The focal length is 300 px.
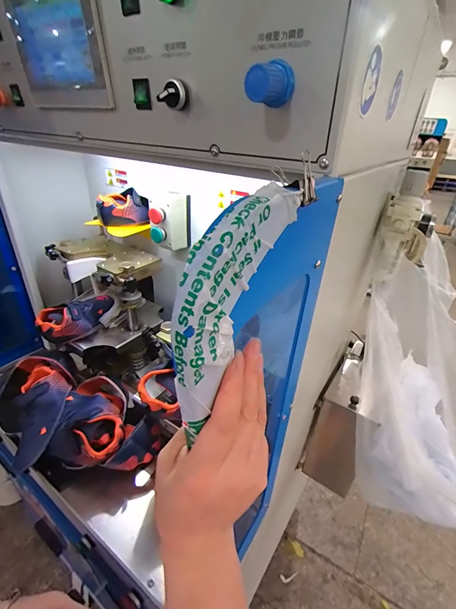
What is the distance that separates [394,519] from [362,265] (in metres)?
1.327

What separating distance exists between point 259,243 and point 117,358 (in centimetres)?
84.1

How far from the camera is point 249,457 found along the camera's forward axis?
0.224m

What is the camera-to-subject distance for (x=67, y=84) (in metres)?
0.455

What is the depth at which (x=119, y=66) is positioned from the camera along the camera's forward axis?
356mm

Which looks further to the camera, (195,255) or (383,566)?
(383,566)

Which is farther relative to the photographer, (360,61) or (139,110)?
(139,110)

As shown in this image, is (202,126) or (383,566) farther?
(383,566)

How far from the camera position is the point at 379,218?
598mm

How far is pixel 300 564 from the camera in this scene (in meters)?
1.173

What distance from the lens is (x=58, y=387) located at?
678mm

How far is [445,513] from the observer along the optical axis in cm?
56.6

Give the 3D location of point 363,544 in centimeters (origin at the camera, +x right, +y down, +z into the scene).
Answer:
(55.6, 98.3, 124.3)

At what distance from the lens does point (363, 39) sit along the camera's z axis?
0.790 feet

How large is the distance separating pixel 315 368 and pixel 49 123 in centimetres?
68.4

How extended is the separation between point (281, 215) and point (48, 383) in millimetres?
687

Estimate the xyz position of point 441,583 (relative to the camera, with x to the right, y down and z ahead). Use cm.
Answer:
(81.2, 105.7, 115.0)

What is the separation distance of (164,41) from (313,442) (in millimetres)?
907

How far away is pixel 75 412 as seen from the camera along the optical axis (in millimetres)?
650

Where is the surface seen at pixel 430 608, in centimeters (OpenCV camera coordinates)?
(72.9, 109.5, 109.2)

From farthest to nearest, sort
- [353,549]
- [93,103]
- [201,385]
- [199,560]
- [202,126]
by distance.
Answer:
[353,549]
[93,103]
[202,126]
[199,560]
[201,385]

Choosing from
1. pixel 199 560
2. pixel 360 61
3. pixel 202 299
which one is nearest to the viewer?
pixel 202 299

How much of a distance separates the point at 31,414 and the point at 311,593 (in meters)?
1.180
